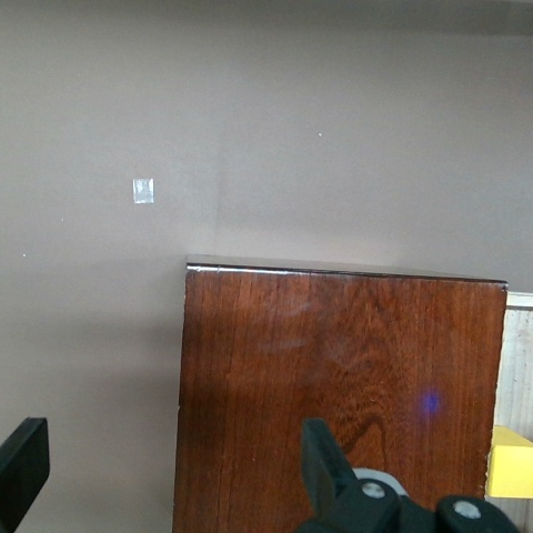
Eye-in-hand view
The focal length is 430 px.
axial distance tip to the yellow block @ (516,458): 221 mm.
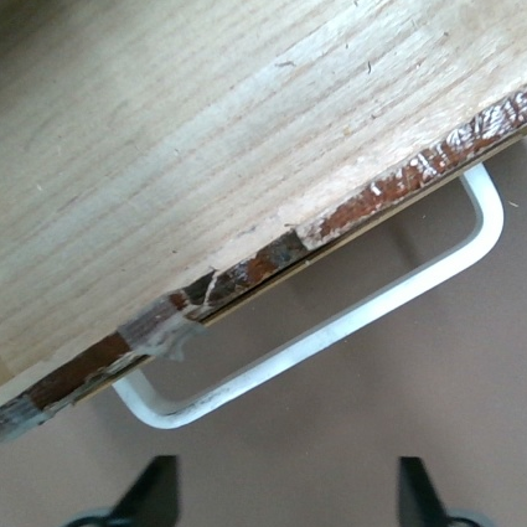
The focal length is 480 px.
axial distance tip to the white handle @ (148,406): 48 mm.
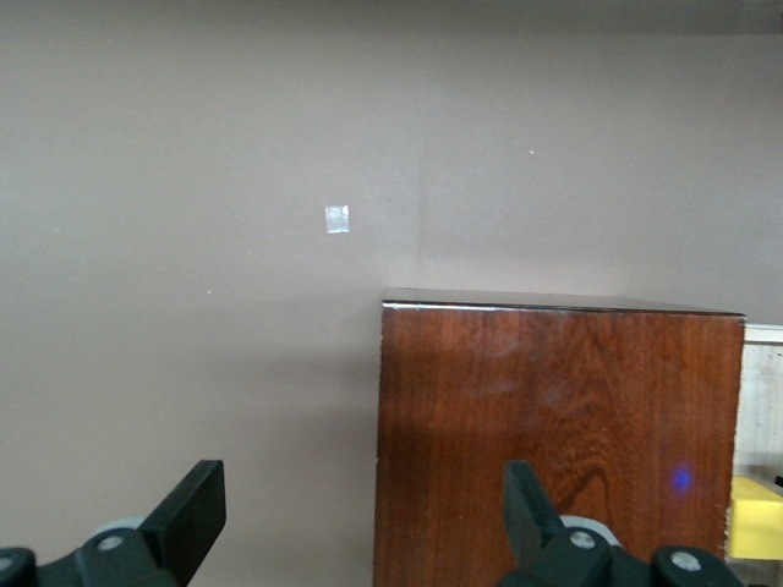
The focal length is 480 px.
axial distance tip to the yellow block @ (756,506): 209 mm.
